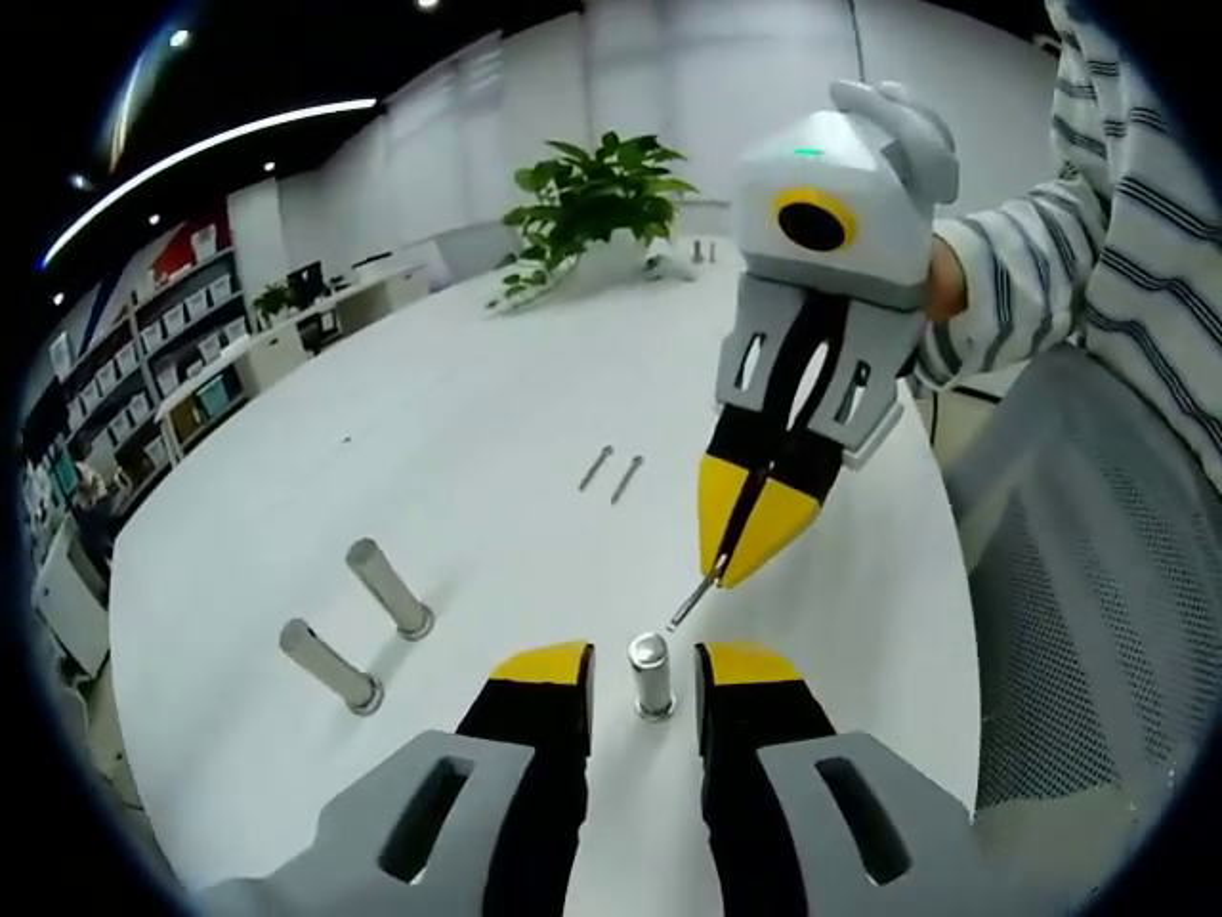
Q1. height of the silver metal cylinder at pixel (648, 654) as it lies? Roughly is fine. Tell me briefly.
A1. It stands 0.06 m high.

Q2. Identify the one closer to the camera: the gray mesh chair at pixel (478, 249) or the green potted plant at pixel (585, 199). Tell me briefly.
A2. It looks like the green potted plant is nearer.

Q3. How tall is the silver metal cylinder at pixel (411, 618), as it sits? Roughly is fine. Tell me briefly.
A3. I'd say 0.06 m.

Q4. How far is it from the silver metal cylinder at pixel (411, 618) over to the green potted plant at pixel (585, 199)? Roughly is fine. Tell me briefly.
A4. Around 0.79 m, point to point.

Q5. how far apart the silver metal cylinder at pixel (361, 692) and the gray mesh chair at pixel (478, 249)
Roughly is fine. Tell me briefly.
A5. Best guess: 1.50 m.

